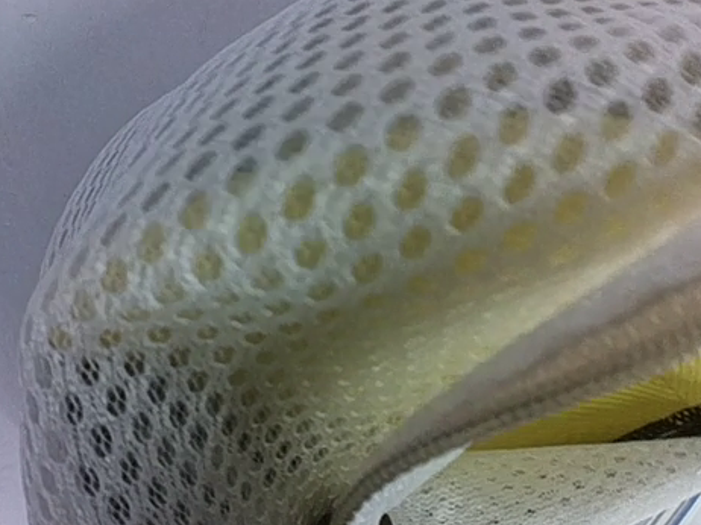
viewer distance to the surface at (108, 351): 6.1 centimeters
the surface at (90, 449)–the surface at (589, 150) distance: 7.3 centimeters
Euclidean the surface at (108, 351)–the surface at (194, 436): 1.7 centimeters
measured depth of the surface at (90, 449): 6.4 centimeters
closer to viewer the surface at (194, 436) vs the surface at (487, 495): The surface at (194, 436)
farther from viewpoint the surface at (279, 97) vs the surface at (490, 487): The surface at (490, 487)
